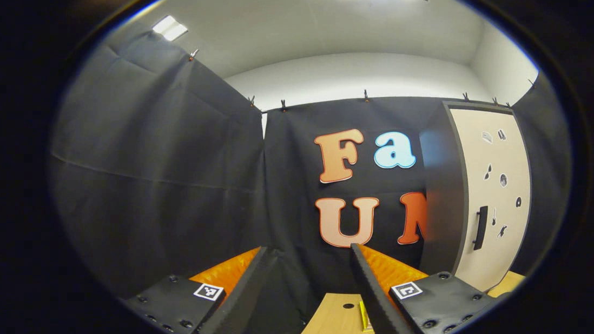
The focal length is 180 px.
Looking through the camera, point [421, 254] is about 64 cm away.
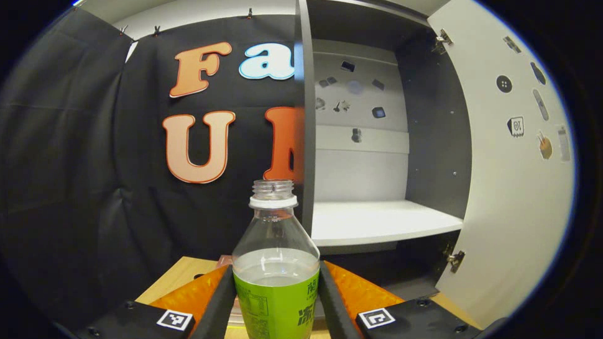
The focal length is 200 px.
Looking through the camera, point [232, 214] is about 75 cm away.
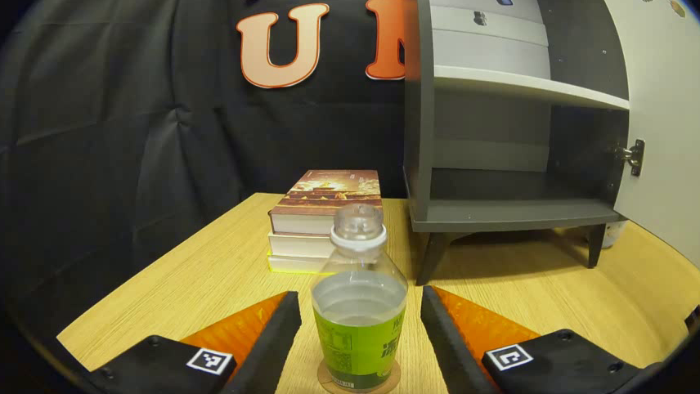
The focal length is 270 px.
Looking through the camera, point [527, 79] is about 24 cm away.
